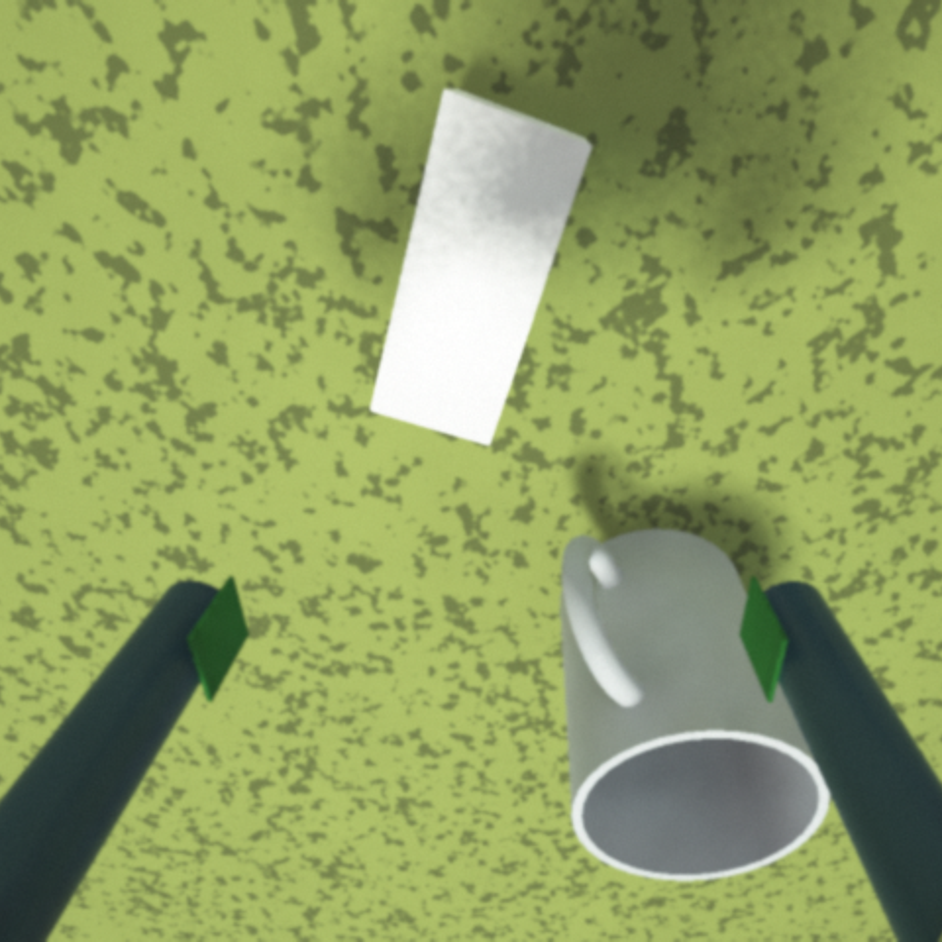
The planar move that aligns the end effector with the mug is 0.053 m right and 0.076 m down.
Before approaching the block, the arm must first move 0.008 m left and 0.047 m up.
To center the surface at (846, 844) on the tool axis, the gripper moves 0.205 m right and 0.311 m down.
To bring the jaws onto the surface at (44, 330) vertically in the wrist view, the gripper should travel 0.017 m up.
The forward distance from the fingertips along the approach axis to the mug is 0.048 m.
